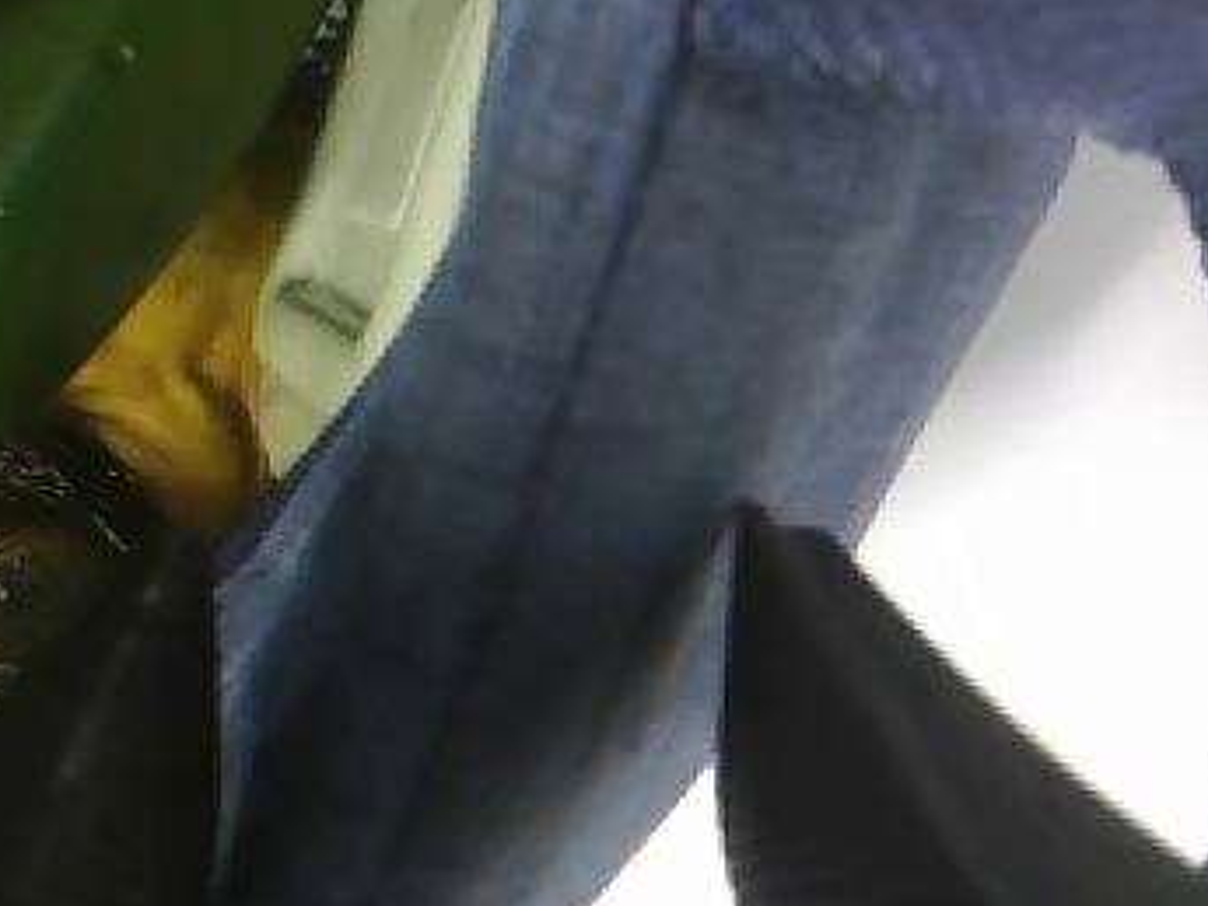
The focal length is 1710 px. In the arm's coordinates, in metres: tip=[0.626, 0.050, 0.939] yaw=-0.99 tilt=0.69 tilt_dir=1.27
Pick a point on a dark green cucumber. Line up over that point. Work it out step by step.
Dark green cucumber: pixel (71, 71)
Spot straight below the gripper: (471, 656)
Error right in the picture ≈ -0.063 m
Error up in the picture ≈ 0.055 m
Picture right, in the arm's axes = (cos(yaw), sin(yaw)) = (cos(-0.99), sin(-0.99)) = (0.549, -0.836)
Picture up, in the arm's axes = (-sin(yaw), cos(yaw)) = (0.836, 0.549)
Move = error right × picture right + error up × picture up = -0.063 × (0.549, -0.836) + 0.055 × (0.836, 0.549) = (0.011, 0.083) m
Target = tip + move = (0.626, 0.050) + (0.011, 0.083) = (0.637, 0.133) m
Length of the move = √(0.011² + 0.083²) = 0.084 m
Lined up to begin with (within 0.02 m)? 0.084 ≥ 0.02, so no
